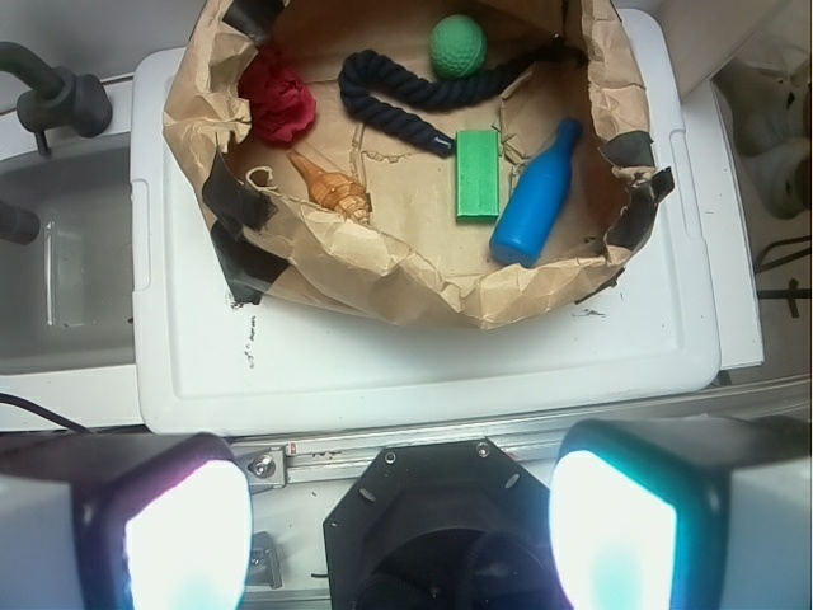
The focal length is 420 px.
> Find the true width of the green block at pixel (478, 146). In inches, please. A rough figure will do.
Maybe 1 in.
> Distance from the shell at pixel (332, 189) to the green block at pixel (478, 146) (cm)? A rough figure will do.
Just about 11 cm.
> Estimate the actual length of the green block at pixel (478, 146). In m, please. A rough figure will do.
It's about 0.06 m long.
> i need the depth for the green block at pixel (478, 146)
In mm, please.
I'd estimate 284 mm.
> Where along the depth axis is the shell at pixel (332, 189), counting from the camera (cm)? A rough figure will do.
Approximately 27 cm.
